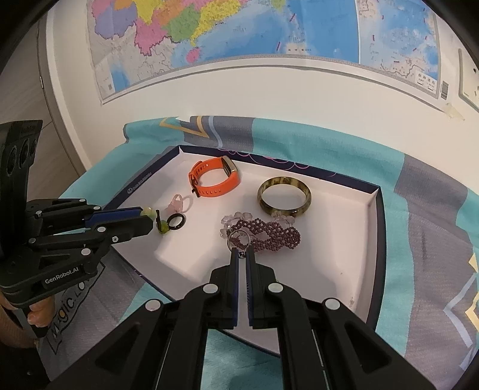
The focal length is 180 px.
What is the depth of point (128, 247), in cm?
18.1
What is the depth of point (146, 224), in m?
0.147
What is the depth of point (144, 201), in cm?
23.1
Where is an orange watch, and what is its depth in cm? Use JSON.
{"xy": [217, 163], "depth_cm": 25.2}
